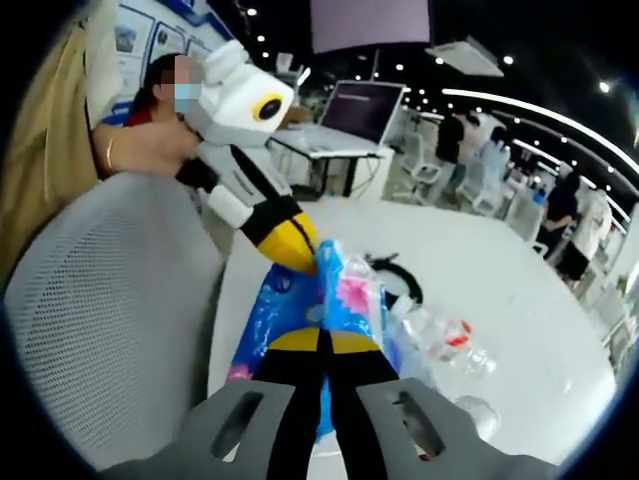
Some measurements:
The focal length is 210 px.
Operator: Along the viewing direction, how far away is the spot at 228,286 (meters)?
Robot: 0.273 m
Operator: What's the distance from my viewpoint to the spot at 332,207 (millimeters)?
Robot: 541 mm
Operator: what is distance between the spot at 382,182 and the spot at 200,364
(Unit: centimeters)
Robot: 210.0 cm
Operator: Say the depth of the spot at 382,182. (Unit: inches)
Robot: 79.7 in
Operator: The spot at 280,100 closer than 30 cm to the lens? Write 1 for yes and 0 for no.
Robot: 1
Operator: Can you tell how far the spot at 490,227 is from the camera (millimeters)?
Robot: 696 mm
